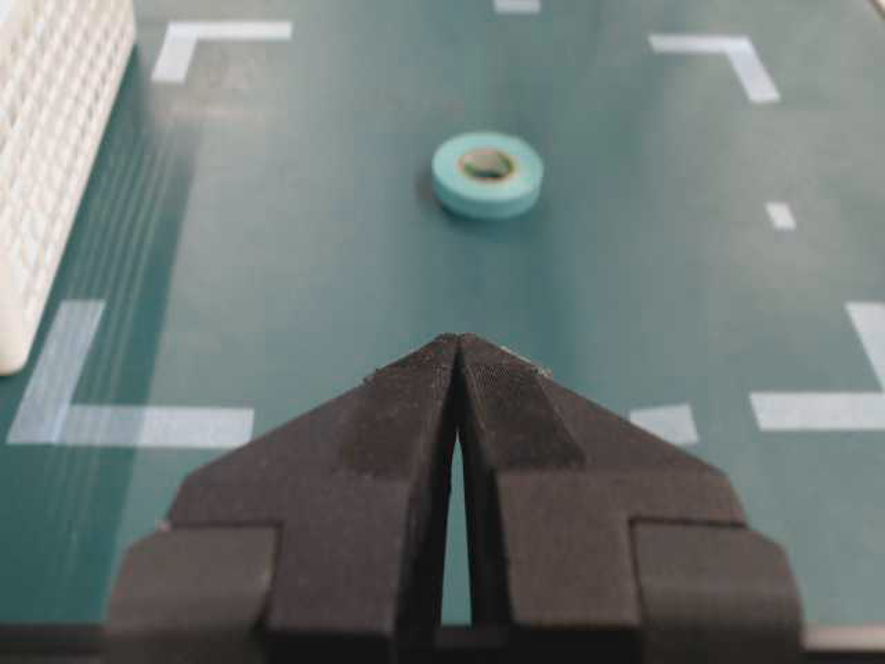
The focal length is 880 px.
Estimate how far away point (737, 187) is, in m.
0.440
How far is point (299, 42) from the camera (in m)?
0.514
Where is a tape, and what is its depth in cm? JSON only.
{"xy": [487, 173], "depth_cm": 42.9}
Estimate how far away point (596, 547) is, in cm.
7.3
